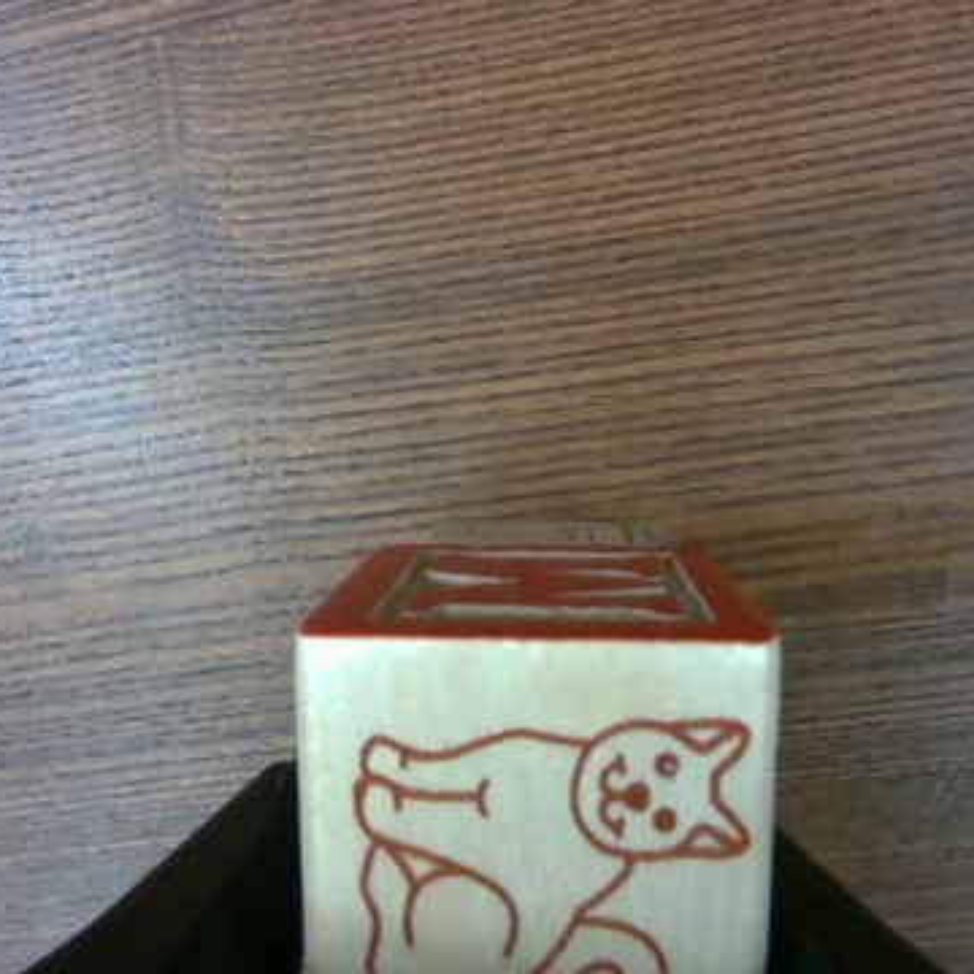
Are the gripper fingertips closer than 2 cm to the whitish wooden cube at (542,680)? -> Nope.
